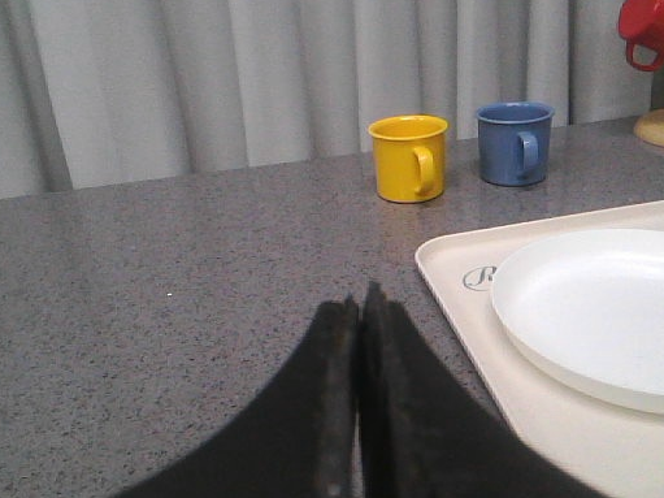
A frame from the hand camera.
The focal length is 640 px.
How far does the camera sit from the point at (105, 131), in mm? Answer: Around 738 mm.
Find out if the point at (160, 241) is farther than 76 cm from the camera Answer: no
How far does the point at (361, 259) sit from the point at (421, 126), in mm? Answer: 189 mm or so.
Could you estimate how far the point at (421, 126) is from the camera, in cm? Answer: Maybe 64.2 cm.
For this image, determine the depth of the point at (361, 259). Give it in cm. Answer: I'd estimate 52.6 cm.
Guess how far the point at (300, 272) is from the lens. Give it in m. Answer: It's about 0.515 m away.
